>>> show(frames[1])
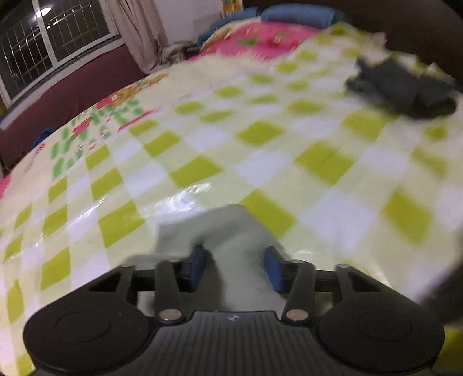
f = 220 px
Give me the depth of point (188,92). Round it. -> Close to 0.50 meters.
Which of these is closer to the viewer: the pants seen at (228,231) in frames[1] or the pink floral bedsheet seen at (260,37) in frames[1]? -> I'd say the pants.
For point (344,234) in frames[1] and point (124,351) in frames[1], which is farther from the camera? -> Point (344,234) in frames[1] is deeper.
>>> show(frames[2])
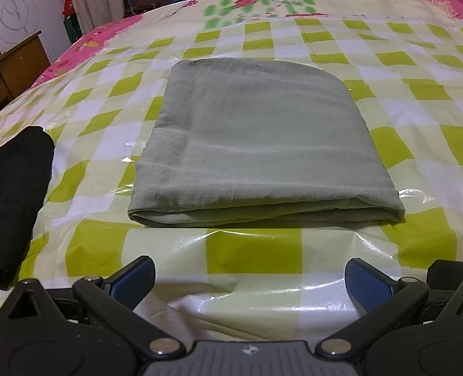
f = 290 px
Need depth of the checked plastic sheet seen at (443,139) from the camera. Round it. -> 0.22 meters from the camera.
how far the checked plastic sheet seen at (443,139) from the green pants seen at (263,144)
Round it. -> About 0.18 meters apart.
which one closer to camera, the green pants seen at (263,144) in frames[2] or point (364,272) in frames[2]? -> Point (364,272) in frames[2], by the look of it.
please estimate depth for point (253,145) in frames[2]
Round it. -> The camera is 0.22 meters from point (253,145) in frames[2].
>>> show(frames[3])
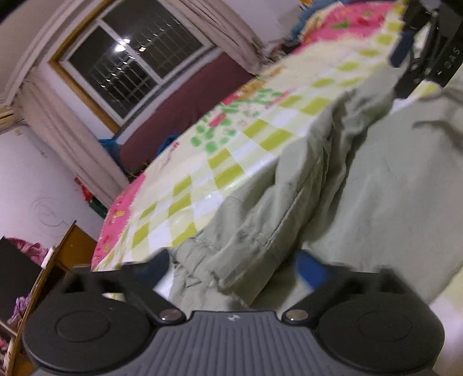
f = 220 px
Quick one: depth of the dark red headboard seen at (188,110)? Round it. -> Somewhere near 1.79 meters.
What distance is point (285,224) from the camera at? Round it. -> Point (285,224) sits about 0.15 meters away.
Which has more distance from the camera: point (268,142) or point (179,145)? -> Point (179,145) is the farther one.
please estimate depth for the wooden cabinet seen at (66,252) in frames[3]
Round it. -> About 0.97 meters from the camera.
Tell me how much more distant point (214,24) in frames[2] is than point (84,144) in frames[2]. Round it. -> Around 0.31 meters, I think.
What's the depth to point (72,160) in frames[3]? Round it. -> Close to 1.61 meters.
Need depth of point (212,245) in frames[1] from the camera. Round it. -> Point (212,245) in frames[1] sits about 0.16 meters away.
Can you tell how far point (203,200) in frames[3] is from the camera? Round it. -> It's roughly 0.38 meters from the lens.
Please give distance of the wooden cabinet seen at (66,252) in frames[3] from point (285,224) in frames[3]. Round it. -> Best guess: 1.34 meters.
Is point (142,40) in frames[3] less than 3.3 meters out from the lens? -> yes
